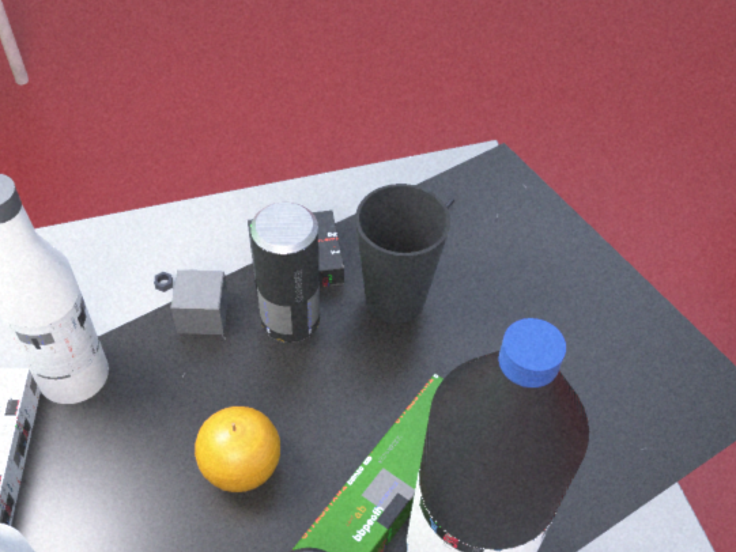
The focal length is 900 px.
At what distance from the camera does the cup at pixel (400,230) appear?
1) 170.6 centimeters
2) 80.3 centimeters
2)
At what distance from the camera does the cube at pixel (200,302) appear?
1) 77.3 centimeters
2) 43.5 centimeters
1)
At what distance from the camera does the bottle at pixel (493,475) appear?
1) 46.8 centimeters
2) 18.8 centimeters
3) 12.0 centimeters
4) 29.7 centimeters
1)
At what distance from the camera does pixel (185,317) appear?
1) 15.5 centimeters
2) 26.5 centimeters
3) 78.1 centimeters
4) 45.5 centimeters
3)
